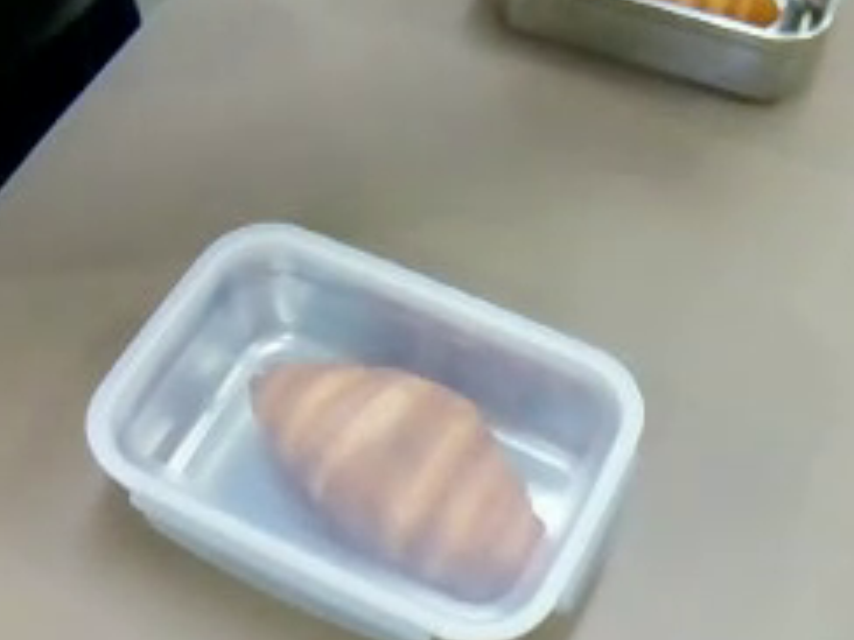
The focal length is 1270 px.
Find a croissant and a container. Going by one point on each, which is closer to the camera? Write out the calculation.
Croissant: at (400, 463), depth ~ 47.1 cm
Container: at (278, 295), depth ~ 53.6 cm
Comparison: 47.1 < 53.6
Answer: croissant
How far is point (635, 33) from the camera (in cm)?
62.6
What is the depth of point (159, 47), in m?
0.65
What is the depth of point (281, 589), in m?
0.48
